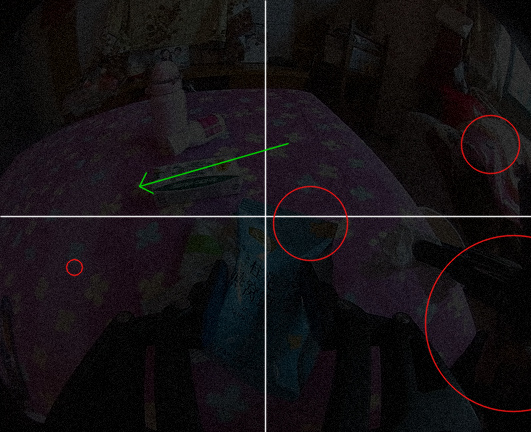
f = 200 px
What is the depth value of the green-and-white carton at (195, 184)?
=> 24.8 cm.
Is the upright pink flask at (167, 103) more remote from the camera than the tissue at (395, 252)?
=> Yes.
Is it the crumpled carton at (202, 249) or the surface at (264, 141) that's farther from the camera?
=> The surface at (264, 141).
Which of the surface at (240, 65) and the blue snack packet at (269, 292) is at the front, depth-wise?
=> The blue snack packet at (269, 292).
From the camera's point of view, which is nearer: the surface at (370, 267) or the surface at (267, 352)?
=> The surface at (267, 352).
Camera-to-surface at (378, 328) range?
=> 6.4 cm.
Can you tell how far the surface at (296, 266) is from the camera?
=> 12.2 cm.
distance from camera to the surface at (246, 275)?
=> 11.6 cm.
